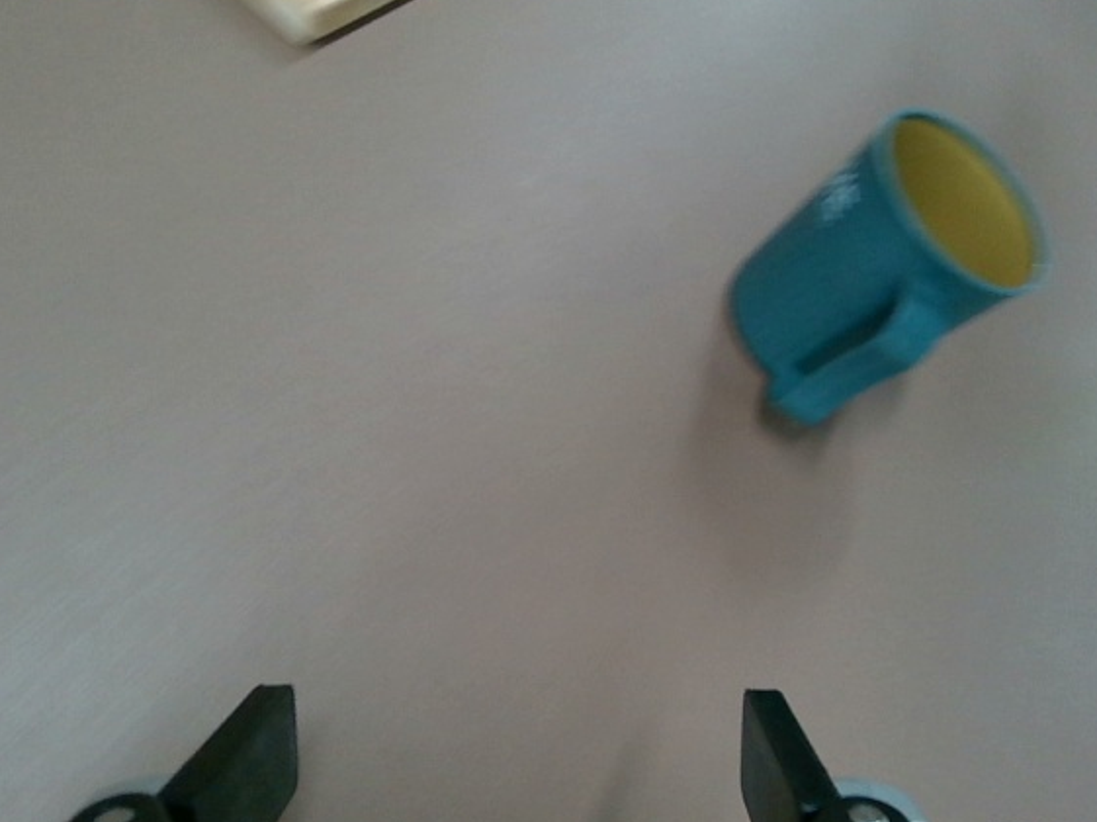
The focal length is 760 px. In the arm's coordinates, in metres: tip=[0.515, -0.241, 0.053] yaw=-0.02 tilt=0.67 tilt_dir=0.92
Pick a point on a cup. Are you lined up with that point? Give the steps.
Cup: at (888, 263)
Where the gripper would land, going straight down: (442, 721)
Error right in the image ≈ 0.129 m
Error up in the image ≈ 0.145 m
Image right, in the arm's axes = (cos(yaw), sin(yaw)) = (cos(-0.02), sin(-0.02)) = (1.000, -0.020)
Image up, in the arm's axes = (-sin(yaw), cos(yaw)) = (0.020, 1.000)
Move = error right × image right + error up × image up = 0.129 × (1.000, -0.020) + 0.145 × (0.020, 1.000) = (0.132, 0.142) m
New position = tip + move = (0.515, -0.241) + (0.132, 0.142) = (0.647, -0.099) m
Distance to move = √(0.132² + 0.142²) = 0.194 m
Lined up (within 0.02 m)? 0.194 ≥ 0.02, so no
